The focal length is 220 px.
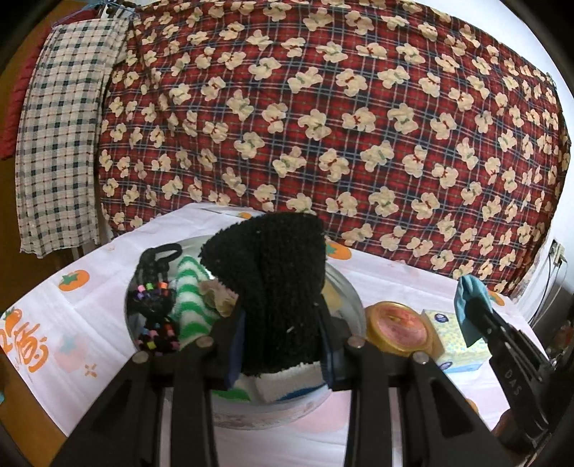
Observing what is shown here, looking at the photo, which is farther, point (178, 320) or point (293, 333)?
point (178, 320)

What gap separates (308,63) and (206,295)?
20.77 inches

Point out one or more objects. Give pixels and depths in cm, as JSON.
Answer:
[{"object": "fuzzy black cloth", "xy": [276, 283], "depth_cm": 11.5}, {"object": "green-striped cloth", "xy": [190, 305], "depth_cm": 19.8}, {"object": "metal bowl", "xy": [344, 287], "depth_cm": 27.5}]

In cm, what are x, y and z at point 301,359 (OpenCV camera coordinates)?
(1.0, 5.5, 9.8)

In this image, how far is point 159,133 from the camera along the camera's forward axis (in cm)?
58.3

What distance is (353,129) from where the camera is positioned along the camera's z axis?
42.2cm

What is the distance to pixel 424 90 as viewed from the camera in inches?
12.87

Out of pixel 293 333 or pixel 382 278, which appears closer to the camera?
pixel 293 333

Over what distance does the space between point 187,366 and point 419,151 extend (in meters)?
0.553

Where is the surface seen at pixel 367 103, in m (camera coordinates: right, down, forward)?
(0.192, -0.317, 0.384)

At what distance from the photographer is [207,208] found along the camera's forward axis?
0.595 metres

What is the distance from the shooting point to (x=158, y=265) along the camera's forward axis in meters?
0.214

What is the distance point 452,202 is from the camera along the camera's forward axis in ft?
1.369

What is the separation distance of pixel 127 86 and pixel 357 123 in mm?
805

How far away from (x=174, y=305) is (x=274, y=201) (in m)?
0.401

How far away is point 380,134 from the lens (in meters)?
0.411

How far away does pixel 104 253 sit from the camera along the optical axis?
1.032ft

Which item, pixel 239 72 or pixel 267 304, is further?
pixel 239 72
